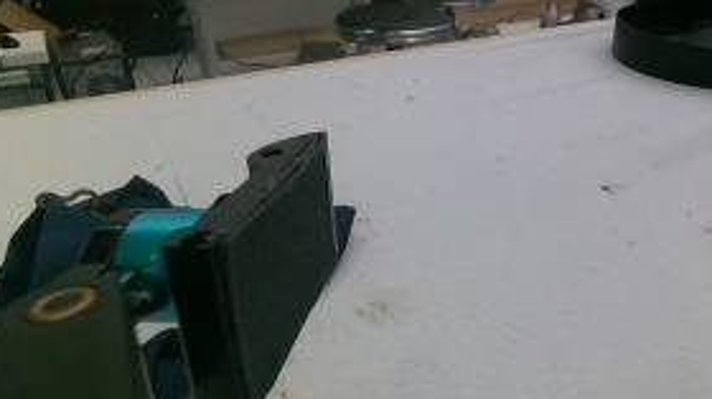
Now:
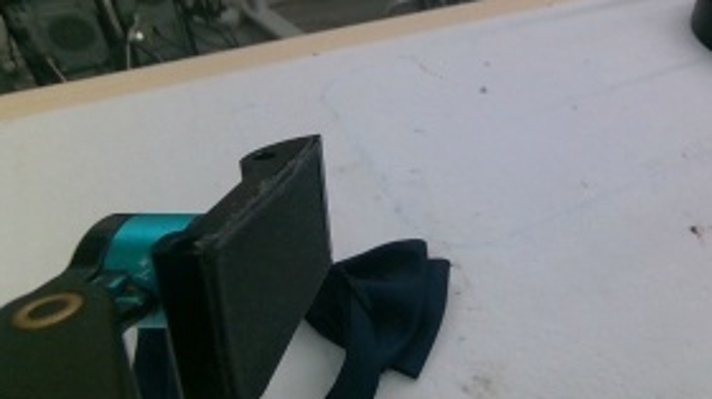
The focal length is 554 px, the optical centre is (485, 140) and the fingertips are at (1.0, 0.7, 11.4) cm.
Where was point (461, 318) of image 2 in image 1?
[364, 259]
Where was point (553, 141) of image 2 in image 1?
[472, 130]
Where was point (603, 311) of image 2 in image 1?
[511, 249]
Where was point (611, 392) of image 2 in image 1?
[513, 309]
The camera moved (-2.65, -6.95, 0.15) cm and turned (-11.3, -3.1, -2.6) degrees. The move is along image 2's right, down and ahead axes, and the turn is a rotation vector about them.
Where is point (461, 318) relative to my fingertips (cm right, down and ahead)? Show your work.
Match in image 1: (364, 259)
Lens distortion: small
Without the rotation = (364, 259) rotated by (11.3, 3.1, 2.6) degrees = (395, 143)
Shift in y = 143 - 318 = -175 px
Pixels from centre = 143 - 140 = 3 px
Depth = (focal length * move down - pixels from centre * move ahead) / shift = (554 * (-6.95) - 3 * 0.15) / (-175) = (-3850.3 - 0.45) / (-175) = -3850.75 / (-175) = 22.0 cm
Right of the camera = (x - centre x) * depth / focal length = (461 - 485) * 22.0 / 554 = -1.0 cm
Down from the camera = (y - centre y) * depth / focal length = (318 - 140) * 22.0 / 554 = 7.1 cm
Offset = (right, down, depth) - fingertips = (-1.0, 7.1, 22.0) - (1.0, 0.7, 11.4) = (-2.0, 6.4, 10.6) cm
Would the fingertips close on that exact spot? no
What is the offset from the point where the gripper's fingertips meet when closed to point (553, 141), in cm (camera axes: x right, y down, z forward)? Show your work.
Match in image 1: (472, 130)
Lens distortion: small
Without the rotation = (472, 130) rotated by (11.3, 3.1, 2.6) degrees = (505, 19)
Shift in y = 19 - 141 = -122 px
Pixels from centre = 19 - 140 = -121 px
Depth = (focal length * move down - pixels from centre * move ahead) / shift = (554 * (-6.95) - (-121) * 0.15) / (-122) = (-3850.3 - (-18.15)) / (-122) = -3832.15 / (-122) = 31.4 cm
Right of the camera = (x - centre x) * depth / focal length = (553 - 485) * 31.4 / 554 = 3.9 cm
Down from the camera = (y - centre y) * depth / focal length = (141 - 140) * 31.4 / 554 = 0.1 cm
Offset = (right, down, depth) - fingertips = (3.9, 0.1, 31.4) - (1.0, 0.7, 11.4) = (2.9, -0.6, 20.0) cm
Would the fingertips close on that exact spot? no
